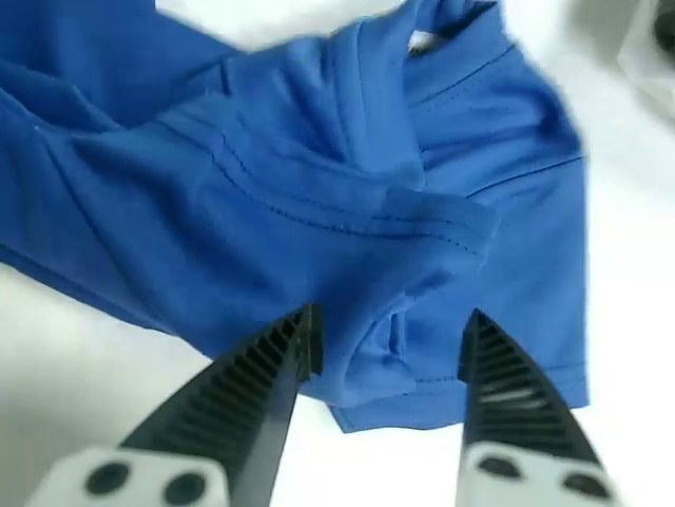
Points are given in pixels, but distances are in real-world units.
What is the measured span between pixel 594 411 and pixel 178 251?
0.18m

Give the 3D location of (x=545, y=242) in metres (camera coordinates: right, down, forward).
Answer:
(0.076, -0.004, 0.184)

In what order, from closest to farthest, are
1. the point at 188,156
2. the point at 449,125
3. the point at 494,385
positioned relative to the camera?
1. the point at 494,385
2. the point at 188,156
3. the point at 449,125

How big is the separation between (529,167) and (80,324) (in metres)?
0.17

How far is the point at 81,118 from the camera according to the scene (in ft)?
0.45

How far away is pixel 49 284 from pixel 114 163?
0.05 metres

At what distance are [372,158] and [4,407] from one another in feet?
0.48

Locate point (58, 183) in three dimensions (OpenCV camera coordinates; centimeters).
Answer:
(-7.8, -1.9, 12.8)

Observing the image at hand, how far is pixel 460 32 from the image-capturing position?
0.522 feet

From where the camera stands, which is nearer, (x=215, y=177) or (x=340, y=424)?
(x=215, y=177)

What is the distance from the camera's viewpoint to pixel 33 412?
16.0 centimetres

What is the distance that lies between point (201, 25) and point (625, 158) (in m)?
0.17

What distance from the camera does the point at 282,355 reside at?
0.364 ft

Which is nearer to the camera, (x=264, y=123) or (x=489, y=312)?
(x=264, y=123)

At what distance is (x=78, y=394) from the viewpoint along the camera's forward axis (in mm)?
163

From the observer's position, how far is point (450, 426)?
18.2cm

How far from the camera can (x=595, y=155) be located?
19.7 centimetres

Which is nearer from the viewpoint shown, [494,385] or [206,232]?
[494,385]

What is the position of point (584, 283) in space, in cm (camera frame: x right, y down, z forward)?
(9.3, 1.2, 18.8)

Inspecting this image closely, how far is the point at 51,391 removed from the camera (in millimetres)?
161

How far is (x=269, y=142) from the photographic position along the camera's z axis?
0.15 metres

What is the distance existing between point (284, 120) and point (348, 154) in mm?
22

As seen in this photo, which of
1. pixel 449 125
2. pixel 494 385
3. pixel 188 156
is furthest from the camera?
pixel 449 125
